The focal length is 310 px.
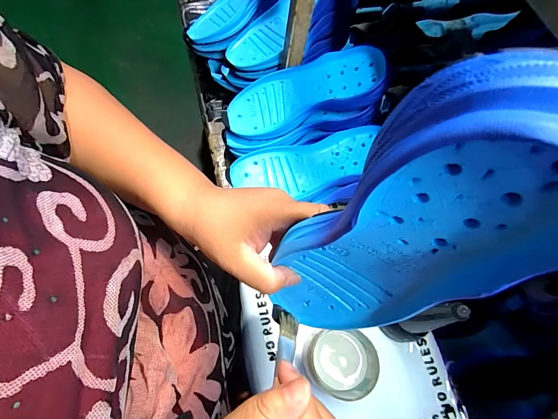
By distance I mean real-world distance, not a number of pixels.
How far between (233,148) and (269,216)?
291 millimetres

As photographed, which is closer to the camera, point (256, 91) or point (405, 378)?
point (405, 378)

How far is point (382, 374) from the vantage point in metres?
0.431

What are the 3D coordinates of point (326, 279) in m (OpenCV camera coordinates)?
(0.034, 0.052, 0.238)

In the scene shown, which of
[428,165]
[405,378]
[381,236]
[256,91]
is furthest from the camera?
[256,91]

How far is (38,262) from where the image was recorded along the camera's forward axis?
0.147 meters

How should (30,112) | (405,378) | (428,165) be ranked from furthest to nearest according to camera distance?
(405,378), (30,112), (428,165)

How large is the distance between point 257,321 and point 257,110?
0.318m

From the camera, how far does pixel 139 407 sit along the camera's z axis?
22.4cm

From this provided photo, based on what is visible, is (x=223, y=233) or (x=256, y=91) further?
(x=256, y=91)

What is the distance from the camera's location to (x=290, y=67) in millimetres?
471

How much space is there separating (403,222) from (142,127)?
254 millimetres

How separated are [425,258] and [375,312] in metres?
0.080

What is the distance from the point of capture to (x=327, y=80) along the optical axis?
0.459 m

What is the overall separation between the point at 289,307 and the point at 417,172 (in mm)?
183

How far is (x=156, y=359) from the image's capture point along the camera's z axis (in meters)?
0.240

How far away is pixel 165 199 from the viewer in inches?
9.93

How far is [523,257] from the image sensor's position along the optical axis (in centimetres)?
12.9

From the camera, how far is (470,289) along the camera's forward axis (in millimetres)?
148

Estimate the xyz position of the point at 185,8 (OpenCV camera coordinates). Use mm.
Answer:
(-198, -423, 650)

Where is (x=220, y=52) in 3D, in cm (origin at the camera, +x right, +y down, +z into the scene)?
(-10.3, -27.3, 54.2)

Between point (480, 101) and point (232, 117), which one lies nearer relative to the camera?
point (480, 101)

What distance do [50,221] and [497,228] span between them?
214mm
